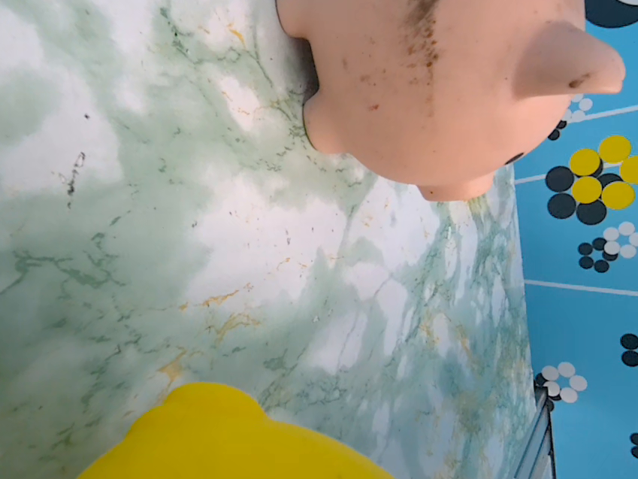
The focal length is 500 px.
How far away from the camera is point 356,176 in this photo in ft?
0.845

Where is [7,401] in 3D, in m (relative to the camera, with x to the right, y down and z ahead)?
(-0.070, 0.034, 0.101)

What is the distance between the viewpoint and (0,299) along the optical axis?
10.2 centimetres

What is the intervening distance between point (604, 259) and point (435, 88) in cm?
53.3

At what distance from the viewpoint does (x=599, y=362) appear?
66.0 centimetres

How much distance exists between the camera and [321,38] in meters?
0.200

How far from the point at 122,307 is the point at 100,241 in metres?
0.018

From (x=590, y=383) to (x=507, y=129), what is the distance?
22.33 inches

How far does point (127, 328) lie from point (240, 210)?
0.061 m

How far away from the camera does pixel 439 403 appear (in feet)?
1.133

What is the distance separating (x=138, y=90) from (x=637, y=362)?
2.183 ft

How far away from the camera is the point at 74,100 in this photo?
0.122 m

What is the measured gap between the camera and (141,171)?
0.139m

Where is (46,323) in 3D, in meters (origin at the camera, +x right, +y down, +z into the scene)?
(-0.065, 0.019, 0.111)

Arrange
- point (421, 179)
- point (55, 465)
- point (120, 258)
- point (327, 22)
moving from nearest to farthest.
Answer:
point (55, 465) → point (120, 258) → point (327, 22) → point (421, 179)

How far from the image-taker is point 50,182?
0.114m

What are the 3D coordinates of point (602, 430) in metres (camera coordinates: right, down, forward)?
(0.326, 0.215, 0.669)

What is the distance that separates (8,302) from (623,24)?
66.6 cm

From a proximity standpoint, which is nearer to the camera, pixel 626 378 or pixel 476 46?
pixel 476 46

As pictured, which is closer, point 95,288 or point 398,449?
point 95,288

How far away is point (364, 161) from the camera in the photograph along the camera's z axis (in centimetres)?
21.7

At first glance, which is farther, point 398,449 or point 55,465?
point 398,449

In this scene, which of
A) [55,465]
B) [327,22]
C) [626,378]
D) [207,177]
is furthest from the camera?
[626,378]
